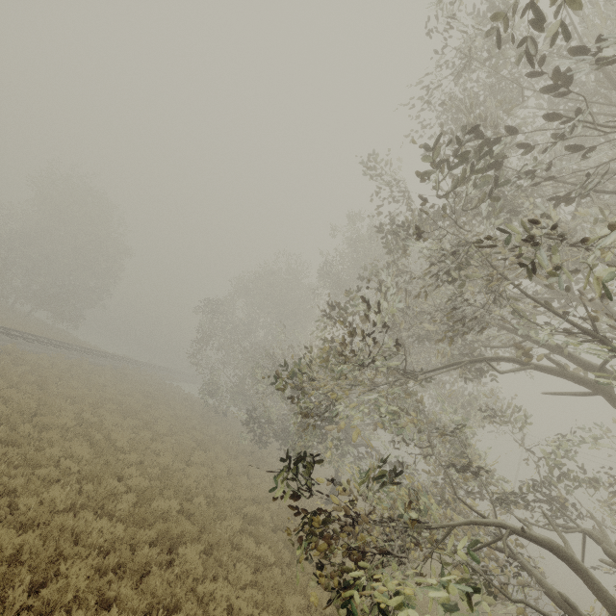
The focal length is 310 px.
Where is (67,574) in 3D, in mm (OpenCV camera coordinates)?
(-4090, 4533, 5246)

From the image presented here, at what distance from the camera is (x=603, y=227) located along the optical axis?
3.85 metres

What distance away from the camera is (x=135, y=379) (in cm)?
2722

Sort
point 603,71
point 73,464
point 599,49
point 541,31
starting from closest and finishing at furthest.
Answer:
point 541,31
point 599,49
point 603,71
point 73,464

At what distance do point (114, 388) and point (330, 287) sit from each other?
1638 centimetres

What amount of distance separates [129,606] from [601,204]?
34.6ft

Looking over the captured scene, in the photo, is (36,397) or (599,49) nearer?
(599,49)

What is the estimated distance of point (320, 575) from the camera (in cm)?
450

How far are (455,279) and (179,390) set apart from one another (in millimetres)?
34908

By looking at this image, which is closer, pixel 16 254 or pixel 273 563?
pixel 273 563

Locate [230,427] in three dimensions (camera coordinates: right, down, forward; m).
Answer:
(-6.63, 10.26, 26.38)

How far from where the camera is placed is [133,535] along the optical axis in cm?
715

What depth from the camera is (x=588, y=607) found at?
2183 centimetres

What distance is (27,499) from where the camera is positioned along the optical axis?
6598 millimetres

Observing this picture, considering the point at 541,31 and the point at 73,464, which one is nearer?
the point at 541,31

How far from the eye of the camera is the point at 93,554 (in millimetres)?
6117

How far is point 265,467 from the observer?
18734mm

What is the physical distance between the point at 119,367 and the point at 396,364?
31642 mm

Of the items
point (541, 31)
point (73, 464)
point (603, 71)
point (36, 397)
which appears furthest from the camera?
point (36, 397)

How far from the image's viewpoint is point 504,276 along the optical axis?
4.64 m

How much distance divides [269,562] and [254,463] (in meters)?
10.7

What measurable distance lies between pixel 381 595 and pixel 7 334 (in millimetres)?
25745
